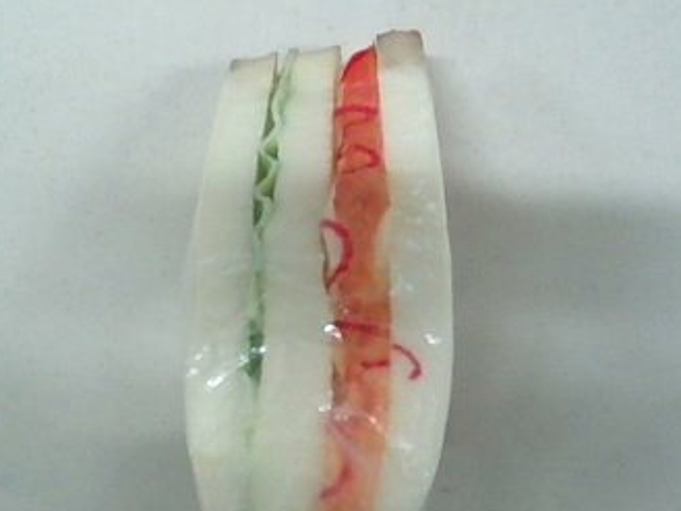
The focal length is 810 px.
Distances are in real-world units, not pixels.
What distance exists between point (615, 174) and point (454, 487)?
0.107 m

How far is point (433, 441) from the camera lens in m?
0.127

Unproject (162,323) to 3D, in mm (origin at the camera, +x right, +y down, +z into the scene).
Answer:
(-51, 20, 234)

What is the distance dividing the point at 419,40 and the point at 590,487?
152 mm

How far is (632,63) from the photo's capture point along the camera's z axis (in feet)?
0.712

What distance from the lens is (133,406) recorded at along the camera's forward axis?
0.241 meters

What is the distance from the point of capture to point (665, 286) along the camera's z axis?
233 millimetres

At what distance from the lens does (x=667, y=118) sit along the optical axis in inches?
8.69

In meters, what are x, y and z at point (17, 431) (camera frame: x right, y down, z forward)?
(-0.097, 0.053, 0.242)

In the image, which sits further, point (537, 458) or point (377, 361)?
point (537, 458)

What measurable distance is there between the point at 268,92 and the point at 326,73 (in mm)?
13

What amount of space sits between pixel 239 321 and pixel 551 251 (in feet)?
0.405

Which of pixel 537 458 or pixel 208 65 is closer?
pixel 208 65

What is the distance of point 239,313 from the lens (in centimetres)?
13.5

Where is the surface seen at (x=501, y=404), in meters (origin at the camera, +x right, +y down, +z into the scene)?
(0.049, 0.045, 0.241)

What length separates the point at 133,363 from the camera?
23.7 centimetres

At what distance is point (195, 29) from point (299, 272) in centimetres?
10.4

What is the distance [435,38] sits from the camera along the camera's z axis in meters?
0.215

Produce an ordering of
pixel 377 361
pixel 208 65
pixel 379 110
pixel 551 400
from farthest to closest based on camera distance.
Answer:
1. pixel 551 400
2. pixel 208 65
3. pixel 379 110
4. pixel 377 361

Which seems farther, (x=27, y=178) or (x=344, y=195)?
(x=27, y=178)

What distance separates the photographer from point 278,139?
0.158 metres

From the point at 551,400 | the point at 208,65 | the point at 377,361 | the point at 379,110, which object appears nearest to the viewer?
the point at 377,361

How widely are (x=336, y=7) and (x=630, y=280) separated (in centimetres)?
11.4
